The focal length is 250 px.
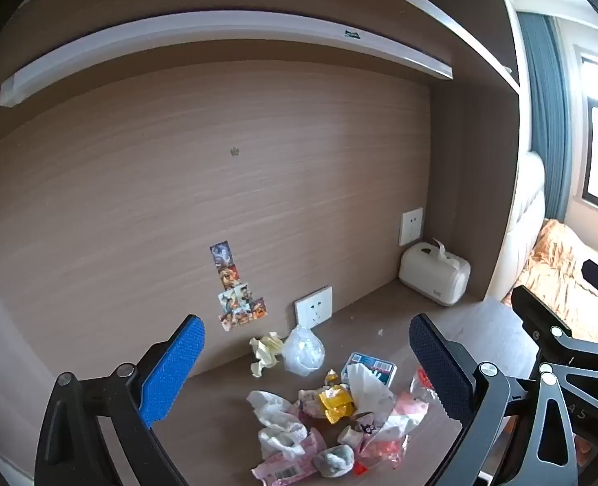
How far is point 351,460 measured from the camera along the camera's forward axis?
22.4cm

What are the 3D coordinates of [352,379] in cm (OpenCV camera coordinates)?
(8.2, 20.9, 33.9)

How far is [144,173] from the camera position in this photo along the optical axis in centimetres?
25.8

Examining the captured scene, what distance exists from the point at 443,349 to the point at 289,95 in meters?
0.355

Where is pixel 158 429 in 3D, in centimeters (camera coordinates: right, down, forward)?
(-24.3, 31.4, 28.8)

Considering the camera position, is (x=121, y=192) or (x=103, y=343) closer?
(x=121, y=192)

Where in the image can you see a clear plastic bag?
(302, 349)

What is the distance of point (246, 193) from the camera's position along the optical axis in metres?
0.342

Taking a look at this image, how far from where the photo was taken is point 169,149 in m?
0.265

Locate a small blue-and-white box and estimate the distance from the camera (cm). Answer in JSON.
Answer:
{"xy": [371, 366], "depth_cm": 36.8}

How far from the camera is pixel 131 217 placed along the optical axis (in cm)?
26.6

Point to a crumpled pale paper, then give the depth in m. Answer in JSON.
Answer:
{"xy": [266, 349], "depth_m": 0.399}

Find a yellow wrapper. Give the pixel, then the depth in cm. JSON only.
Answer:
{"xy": [336, 403], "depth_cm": 30.0}

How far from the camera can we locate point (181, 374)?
0.080m

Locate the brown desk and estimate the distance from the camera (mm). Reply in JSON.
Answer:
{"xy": [480, 336], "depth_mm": 405}

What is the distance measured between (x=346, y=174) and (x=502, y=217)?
0.360 meters

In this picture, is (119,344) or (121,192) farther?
(119,344)

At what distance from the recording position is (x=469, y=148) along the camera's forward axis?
0.431 m

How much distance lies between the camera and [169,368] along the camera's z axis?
0.239ft

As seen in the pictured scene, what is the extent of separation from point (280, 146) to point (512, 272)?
0.957 m

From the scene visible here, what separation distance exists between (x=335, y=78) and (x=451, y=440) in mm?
596

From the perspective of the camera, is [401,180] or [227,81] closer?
[227,81]
